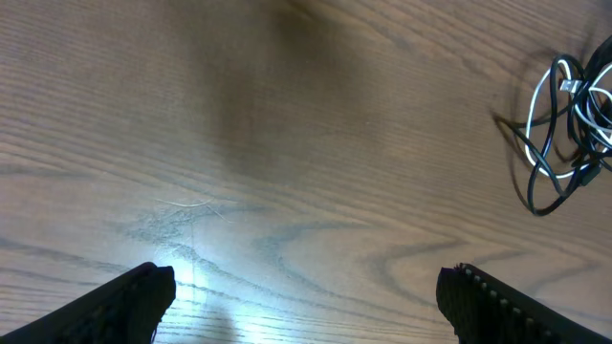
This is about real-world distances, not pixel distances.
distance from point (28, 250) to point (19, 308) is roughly 4.5 centimeters
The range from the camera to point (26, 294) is 24.1 centimeters.
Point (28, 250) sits 24.1 centimeters from the camera.
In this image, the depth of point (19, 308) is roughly 24.1 centimeters.
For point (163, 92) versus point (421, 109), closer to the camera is point (163, 92).
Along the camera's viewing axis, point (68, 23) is 24.6 centimeters out.
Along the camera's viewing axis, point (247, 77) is 27.9 centimeters out.
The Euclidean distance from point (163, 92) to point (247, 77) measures 7.2 centimeters.
